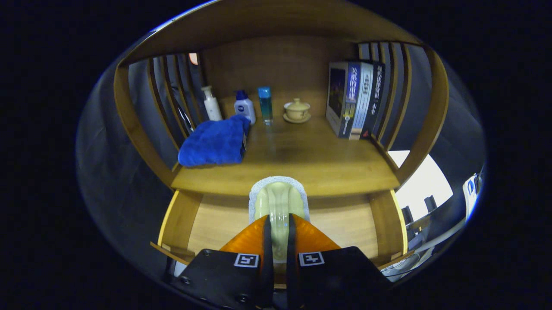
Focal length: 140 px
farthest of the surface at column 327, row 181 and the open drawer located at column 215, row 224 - The open drawer located at column 215, row 224
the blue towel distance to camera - 31.0 centimetres
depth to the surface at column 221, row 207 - 37.5 centimetres
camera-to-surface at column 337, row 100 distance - 37.1 centimetres
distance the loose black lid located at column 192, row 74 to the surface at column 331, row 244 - Not in the image
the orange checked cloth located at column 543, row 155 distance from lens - No orange checked cloth in this image
